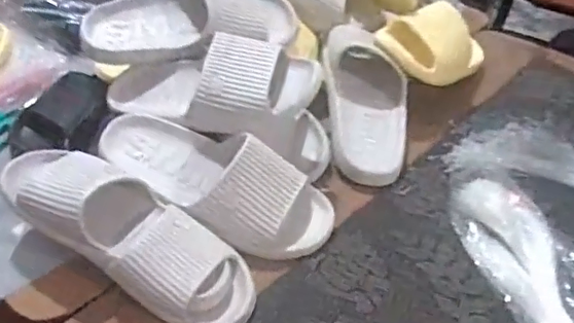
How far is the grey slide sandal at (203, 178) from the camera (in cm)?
64.5
